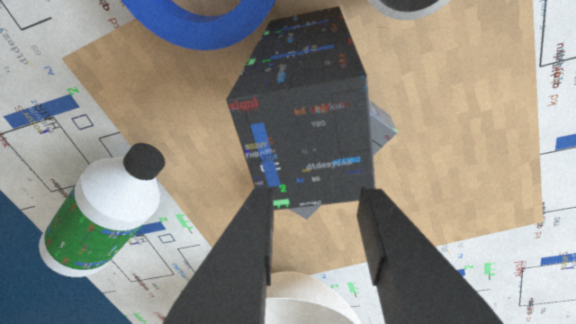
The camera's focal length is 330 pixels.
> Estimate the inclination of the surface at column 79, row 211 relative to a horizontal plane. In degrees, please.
29°
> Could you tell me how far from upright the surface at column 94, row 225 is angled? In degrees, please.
90°
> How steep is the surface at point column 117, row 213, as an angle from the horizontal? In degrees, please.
37°
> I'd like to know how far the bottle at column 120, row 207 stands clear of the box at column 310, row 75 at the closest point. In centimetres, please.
11.6 cm
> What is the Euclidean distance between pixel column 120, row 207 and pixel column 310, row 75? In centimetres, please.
21.9 cm
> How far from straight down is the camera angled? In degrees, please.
34°
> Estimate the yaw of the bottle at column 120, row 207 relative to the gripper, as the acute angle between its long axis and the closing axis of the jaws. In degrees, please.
49°
